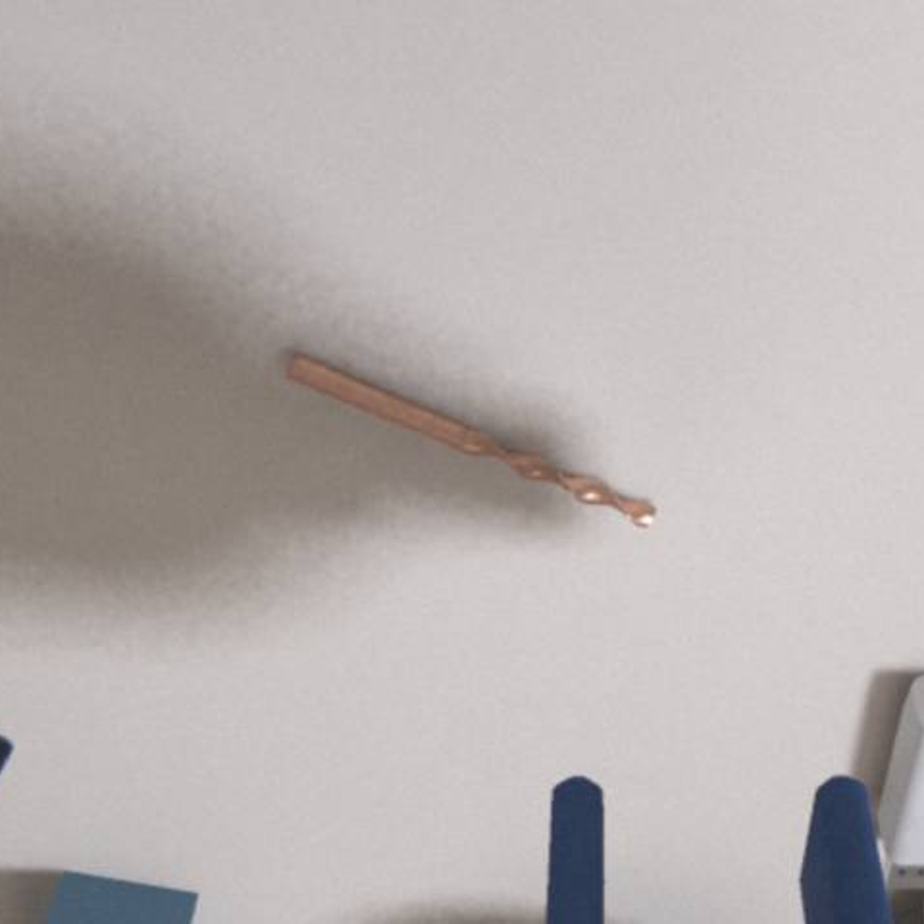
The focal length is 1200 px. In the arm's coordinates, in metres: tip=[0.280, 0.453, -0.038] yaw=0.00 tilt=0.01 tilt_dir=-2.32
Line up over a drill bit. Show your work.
Drill bit: at (455, 434)
Spot straight below the gripper: (686, 508)
Gap right in the picture ≈ -0.032 m
Gap up in the picture ≈ 0.017 m
Picture right, in the arm's axes = (cos(yaw), sin(yaw)) = (cos(0.00), sin(0.00)) = (1.000, 0.000)
Picture up, in the arm's axes = (-sin(yaw), cos(yaw)) = (0.000, 1.000)
Move = gap right * picture right + gap up * picture up = -0.032 * (1.000, 0.000) + 0.017 * (0.000, 1.000) = (-0.032, 0.017) m
Goal = tip + move = (0.280, 0.453) + (-0.032, 0.017) = (0.248, 0.470) m
Distance to move = sqrt((-0.032)^2 + 0.017^2) = 0.036 m
Already lined up (within 0.02 m)? 0.036 >= 0.02, so no
